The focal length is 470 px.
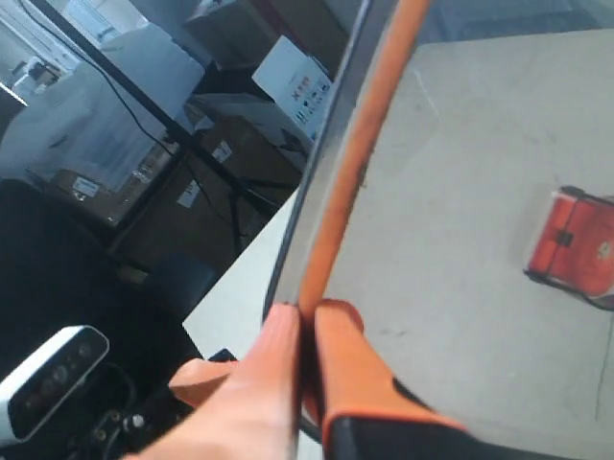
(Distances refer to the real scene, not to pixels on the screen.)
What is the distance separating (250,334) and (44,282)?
0.575 meters

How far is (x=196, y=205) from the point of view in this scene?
183.7 centimetres

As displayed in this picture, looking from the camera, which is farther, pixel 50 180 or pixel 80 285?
pixel 50 180

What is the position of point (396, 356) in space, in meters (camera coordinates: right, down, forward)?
(0.031, 0.050, 0.163)

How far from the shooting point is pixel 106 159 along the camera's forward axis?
179.5 centimetres

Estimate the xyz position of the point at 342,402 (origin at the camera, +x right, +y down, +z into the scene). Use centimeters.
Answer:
(0.6, 3.0, 7.4)

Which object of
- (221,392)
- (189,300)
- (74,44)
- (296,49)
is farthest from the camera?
(296,49)

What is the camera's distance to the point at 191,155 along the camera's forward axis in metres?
1.774

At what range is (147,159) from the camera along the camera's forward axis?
5.962 feet

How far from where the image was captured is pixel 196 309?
84.3 cm

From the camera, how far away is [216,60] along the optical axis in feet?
6.790

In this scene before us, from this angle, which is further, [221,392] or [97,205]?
[97,205]

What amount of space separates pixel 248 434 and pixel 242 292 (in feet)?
2.410

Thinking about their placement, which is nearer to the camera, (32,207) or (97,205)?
(32,207)

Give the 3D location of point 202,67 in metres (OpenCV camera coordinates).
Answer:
(-0.435, -0.605, 2.019)

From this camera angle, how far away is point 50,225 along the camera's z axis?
3.363 feet

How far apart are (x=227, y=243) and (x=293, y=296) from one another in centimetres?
177.0

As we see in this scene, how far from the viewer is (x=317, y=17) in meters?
1.577

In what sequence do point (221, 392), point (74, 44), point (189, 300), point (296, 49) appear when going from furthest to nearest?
point (296, 49) → point (74, 44) → point (189, 300) → point (221, 392)

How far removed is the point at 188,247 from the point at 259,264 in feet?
3.556

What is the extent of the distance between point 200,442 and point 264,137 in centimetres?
192.8

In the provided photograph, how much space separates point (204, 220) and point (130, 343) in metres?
0.790

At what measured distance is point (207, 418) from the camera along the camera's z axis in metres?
0.070
